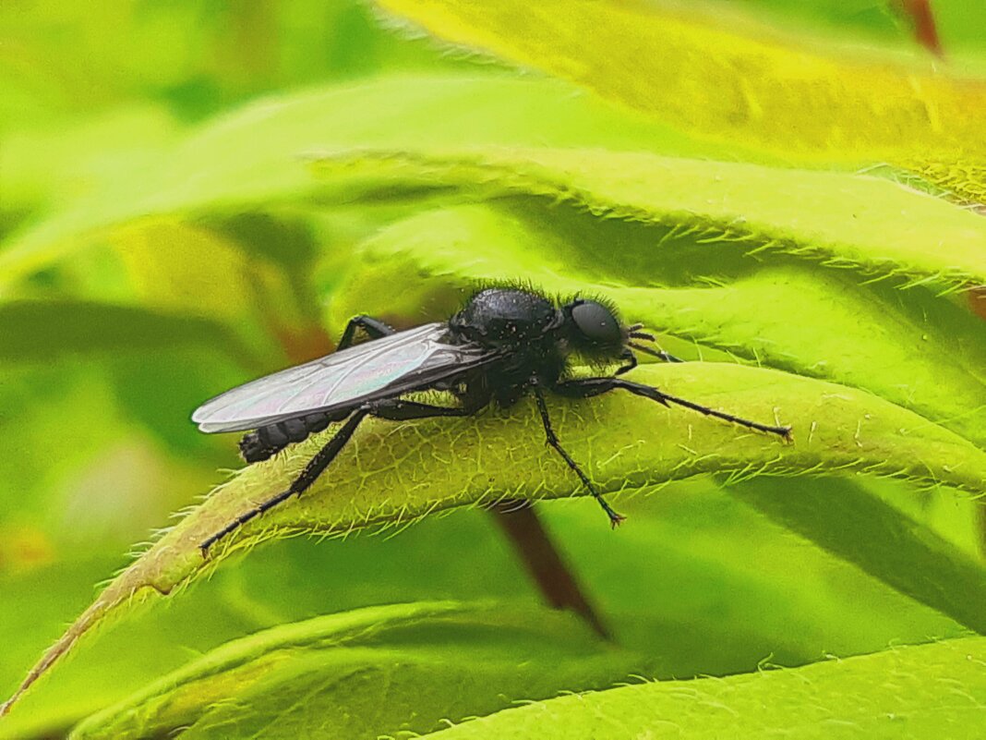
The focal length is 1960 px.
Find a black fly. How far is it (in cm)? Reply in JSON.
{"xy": [438, 362], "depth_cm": 4.9}
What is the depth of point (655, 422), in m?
0.037
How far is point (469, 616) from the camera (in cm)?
4.2
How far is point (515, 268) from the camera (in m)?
0.041
